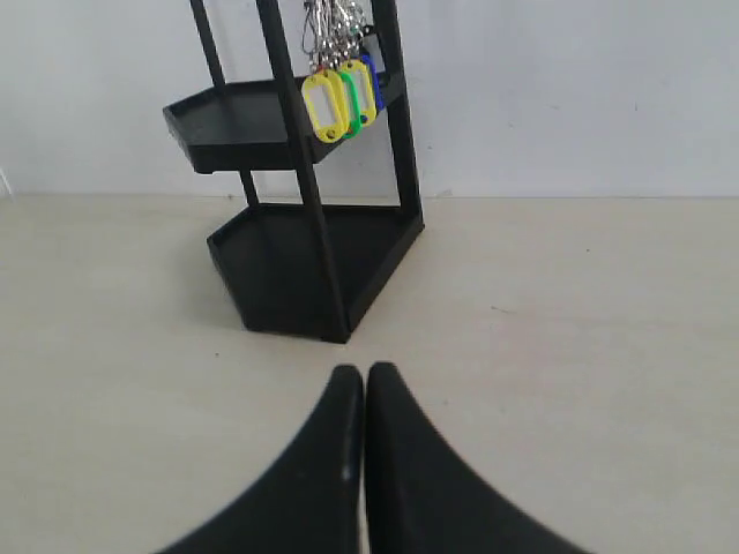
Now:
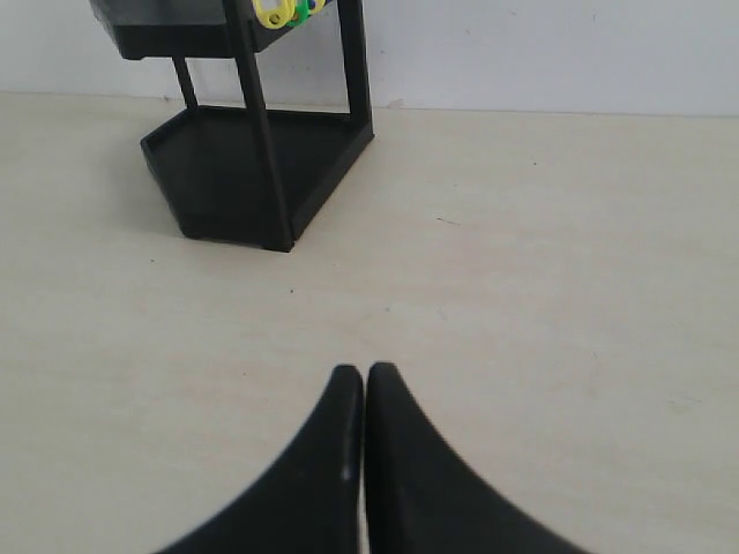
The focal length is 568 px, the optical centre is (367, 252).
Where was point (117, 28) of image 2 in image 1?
[191, 147]
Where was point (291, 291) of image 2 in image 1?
hidden
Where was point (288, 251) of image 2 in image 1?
[344, 342]
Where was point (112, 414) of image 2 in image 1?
[180, 512]
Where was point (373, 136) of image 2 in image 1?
[424, 227]
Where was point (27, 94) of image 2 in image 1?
[105, 197]
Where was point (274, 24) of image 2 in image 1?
[330, 139]
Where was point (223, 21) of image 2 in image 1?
[285, 138]
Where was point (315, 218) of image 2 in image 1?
[370, 309]
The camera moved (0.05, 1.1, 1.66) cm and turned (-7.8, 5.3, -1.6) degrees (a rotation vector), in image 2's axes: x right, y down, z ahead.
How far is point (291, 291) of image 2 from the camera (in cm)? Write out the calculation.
Same point in image 1: hidden, so can't triangulate
Depth ≈ 42.8 cm
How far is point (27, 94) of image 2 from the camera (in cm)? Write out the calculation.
Same point in image 1: (105, 197)
Lens distortion: small
With the camera's turn undone = (105, 197) rotated by (7.8, -5.3, 1.6) degrees = (34, 104)
Shift in y = 104 - 94 = 10 px
Pixels from centre = 104 - 252 = -148 px
Depth = (focal length × move down - pixels from centre × move ahead) / shift = (568 × 1.1 - (-148) × 1.66) / 10 = (624.8 - (-245.68)) / 10 = 870.48 / 10 = 87.0 cm
